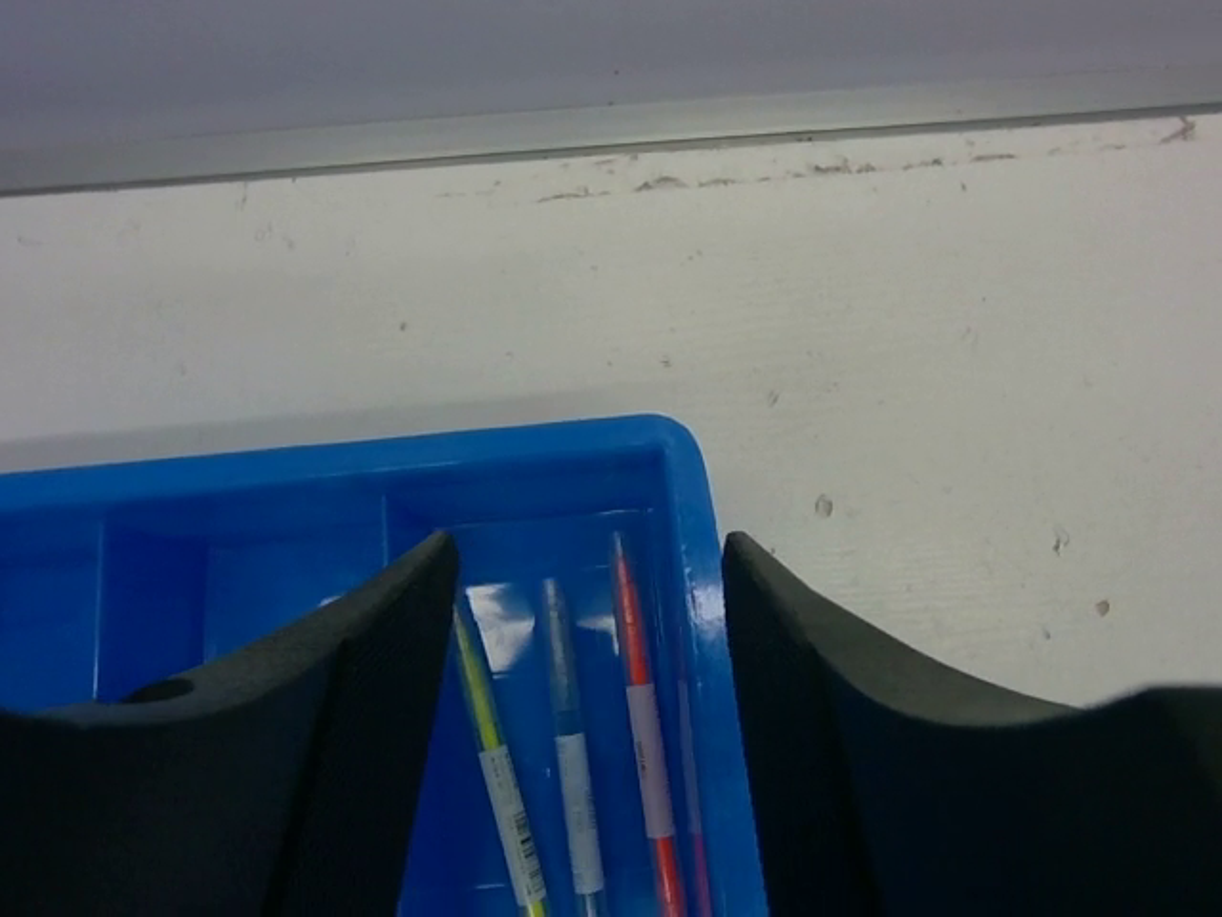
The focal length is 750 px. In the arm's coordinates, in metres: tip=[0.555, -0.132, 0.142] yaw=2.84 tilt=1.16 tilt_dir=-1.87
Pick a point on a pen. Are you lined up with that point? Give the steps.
Pen: at (472, 660)
Spot straight below the gripper: (594, 640)
Gap right in the picture ≈ -0.042 m
Gap up in the picture ≈ -0.008 m
Picture right, in the arm's axes = (cos(yaw), sin(yaw)) = (cos(2.84), sin(2.84)) = (-0.955, 0.297)
Picture up, in the arm's axes = (-sin(yaw), cos(yaw)) = (-0.297, -0.955)
Move = gap right × picture right + gap up × picture up = -0.042 × (-0.955, 0.297) + (-0.008) × (-0.297, -0.955) = (0.042, -0.005) m
New position = tip + move = (0.555, -0.132) + (0.042, -0.005) = (0.597, -0.137) m
Length of the move = √(0.042² + (-0.005)²) = 0.042 m
Lined up (within 0.02 m)? 0.042 ≥ 0.02, so no
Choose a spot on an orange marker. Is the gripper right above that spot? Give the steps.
Orange marker: at (642, 702)
Spot straight below the gripper: (594, 640)
Gap right in the picture ≈ 0.016 m
Gap up in the picture ≈ -0.021 m
Picture right, in the arm's axes = (cos(yaw), sin(yaw)) = (cos(2.84), sin(2.84)) = (-0.955, 0.297)
Picture up, in the arm's axes = (-sin(yaw), cos(yaw)) = (-0.297, -0.955)
Move = gap right × picture right + gap up × picture up = 0.016 × (-0.955, 0.297) + (-0.021) × (-0.297, -0.955) = (-0.009, 0.025) m
New position = tip + move = (0.555, -0.132) + (-0.009, 0.025) = (0.546, -0.107) m
Length of the move = √((-0.009)² + 0.025²) = 0.027 m
Lined up (within 0.02 m)? 0.027 ≥ 0.02, so no
